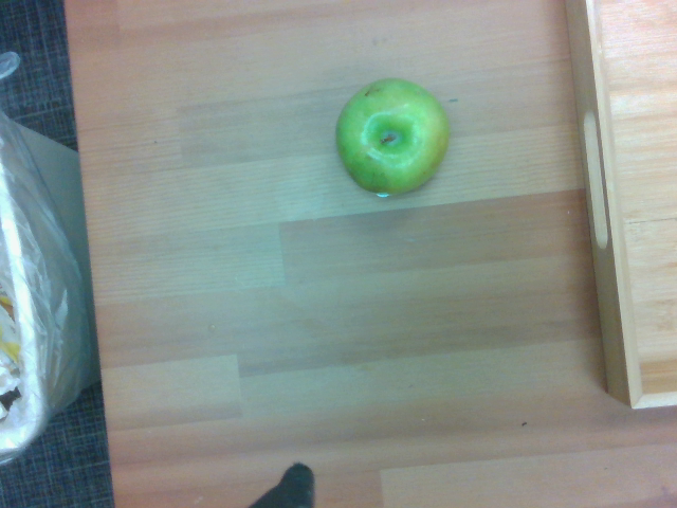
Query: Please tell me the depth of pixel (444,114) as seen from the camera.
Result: 378 millimeters
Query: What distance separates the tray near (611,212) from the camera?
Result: 364 millimeters
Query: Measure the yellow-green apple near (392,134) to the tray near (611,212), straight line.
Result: 131 millimeters
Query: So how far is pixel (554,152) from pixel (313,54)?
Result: 164 millimeters
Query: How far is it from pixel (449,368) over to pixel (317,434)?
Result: 91 millimeters
